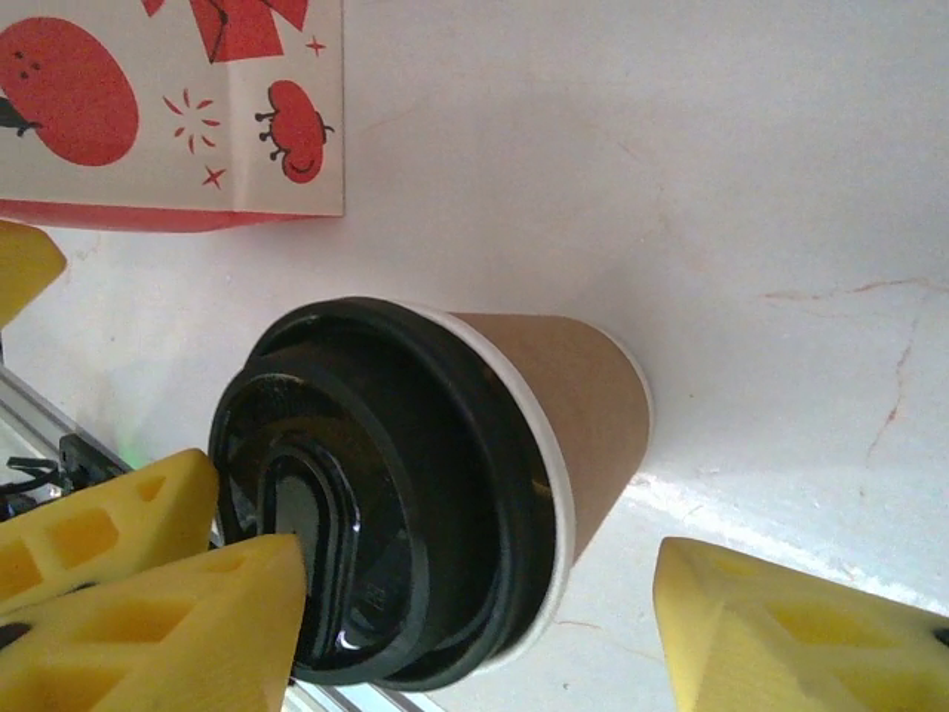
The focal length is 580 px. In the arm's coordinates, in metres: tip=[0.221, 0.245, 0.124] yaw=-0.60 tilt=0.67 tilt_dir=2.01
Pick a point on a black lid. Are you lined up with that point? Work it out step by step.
Black lid: at (366, 436)
Spot straight below the gripper: (519, 536)
Error right in the picture ≈ -0.023 m
Error up in the picture ≈ 0.018 m
Picture right, in the arm's axes = (cos(yaw), sin(yaw)) = (cos(-0.60), sin(-0.60)) = (0.825, -0.565)
Picture up, in the arm's axes = (-sin(yaw), cos(yaw)) = (0.565, 0.825)
Move = error right × picture right + error up × picture up = -0.023 × (0.825, -0.565) + 0.018 × (0.565, 0.825) = (-0.009, 0.028) m
Target = tip + move = (0.221, 0.245) + (-0.009, 0.028) = (0.212, 0.273) m
Distance to move = √((-0.009)² + 0.028²) = 0.029 m
Lined up (within 0.02 m)? 0.029 ≥ 0.02, so no
